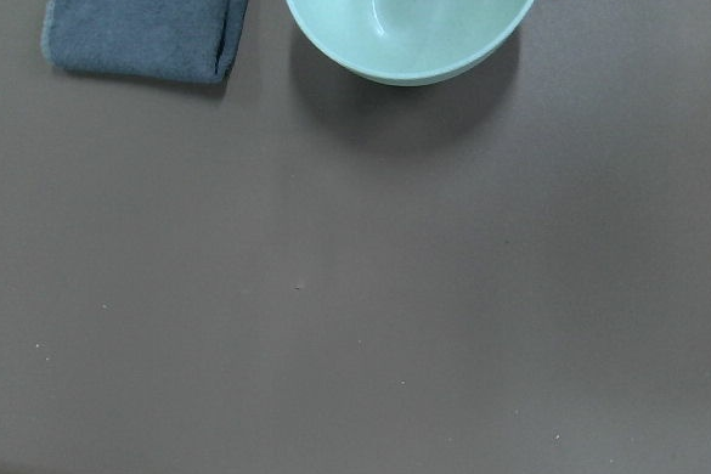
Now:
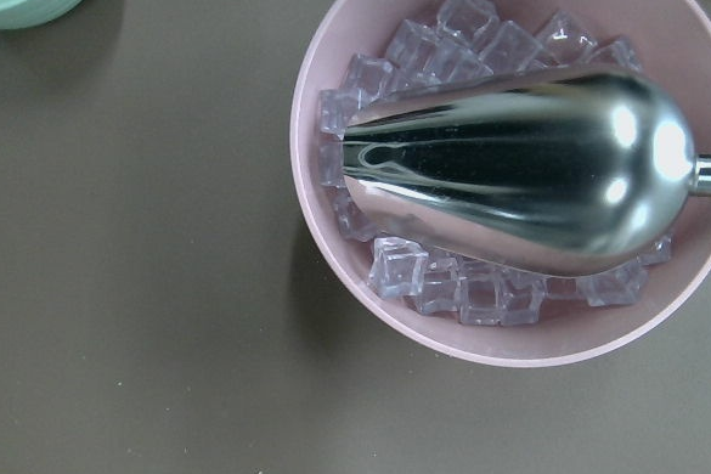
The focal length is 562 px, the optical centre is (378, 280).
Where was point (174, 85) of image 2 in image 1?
[584, 117]
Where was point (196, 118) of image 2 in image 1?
[612, 150]
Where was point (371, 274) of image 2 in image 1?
out of view
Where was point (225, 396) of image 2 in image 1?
[673, 447]
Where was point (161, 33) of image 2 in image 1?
[563, 62]
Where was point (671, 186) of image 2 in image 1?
out of view
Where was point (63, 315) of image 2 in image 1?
[490, 369]
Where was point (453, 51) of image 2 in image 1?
out of view
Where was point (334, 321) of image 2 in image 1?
out of view
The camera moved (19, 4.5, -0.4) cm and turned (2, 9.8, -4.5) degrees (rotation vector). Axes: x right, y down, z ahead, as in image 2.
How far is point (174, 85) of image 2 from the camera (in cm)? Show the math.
Same point in image 1: (584, 117)
Lens distortion: small
With the camera's turn undone = (584, 117) rotated by (-2, -9.8, 4.5) degrees = (490, 157)
Shift in x = 490 - 174 = 316 px
Pixels from centre = 490 - 378 = 112 px
Depth = (focal length × move right - pixels from centre × move ahead) / shift = (562 × 19 - 112 × (-0.4)) / 316 = (10678 - (-44.8)) / 316 = 10722.8 / 316 = 33.9 cm
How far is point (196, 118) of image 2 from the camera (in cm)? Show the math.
Same point in image 1: (612, 150)
Lens distortion: small
With the camera's turn undone = (612, 150) rotated by (-2, -9.8, 4.5) degrees = (513, 191)
Shift in x = 513 - 196 = 317 px
Pixels from centre = 513 - 378 = 135 px
Depth = (focal length × move right - pixels from centre × move ahead) / shift = (562 × 19 - 135 × (-0.4)) / 317 = (10678 - (-54)) / 317 = 10732 / 317 = 33.9 cm
